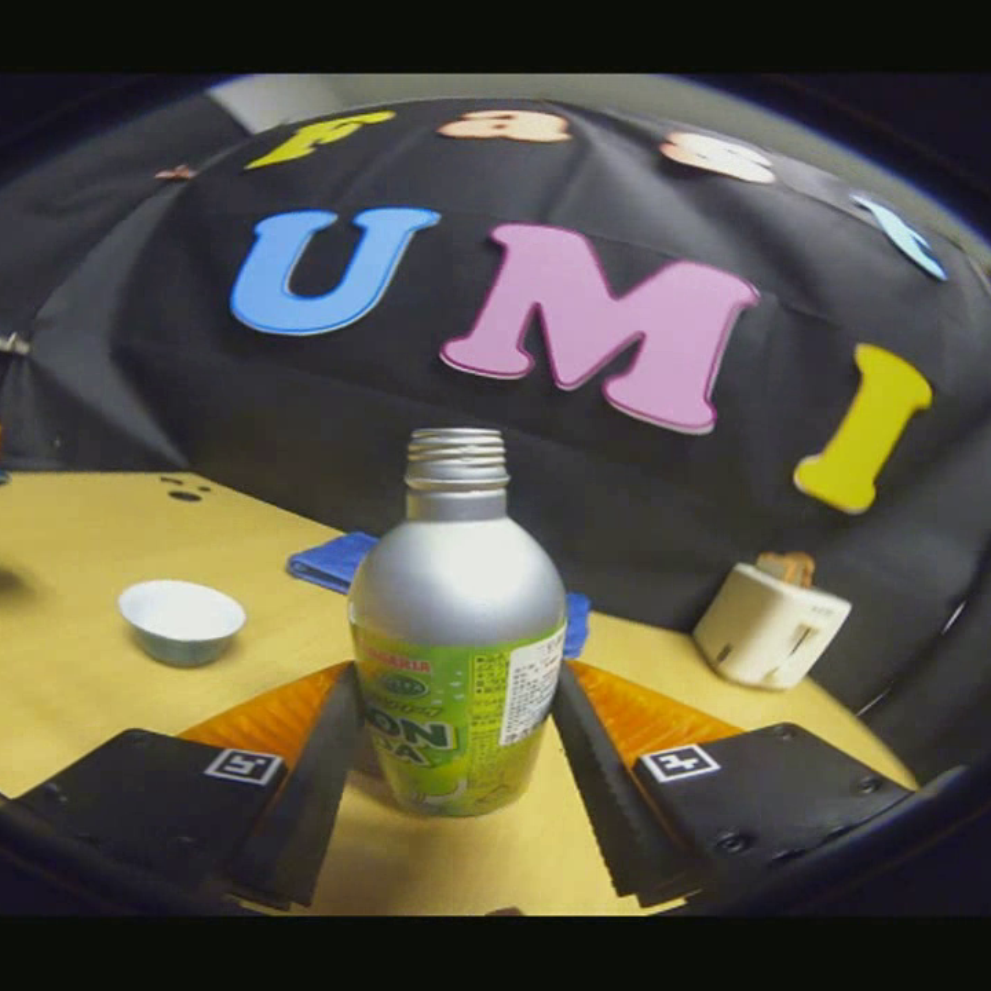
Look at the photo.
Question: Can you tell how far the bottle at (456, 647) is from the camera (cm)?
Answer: The camera is separated from the bottle at (456, 647) by 10.3 cm.

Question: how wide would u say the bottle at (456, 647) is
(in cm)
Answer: Edge to edge, the bottle at (456, 647) spans 6.3 cm.

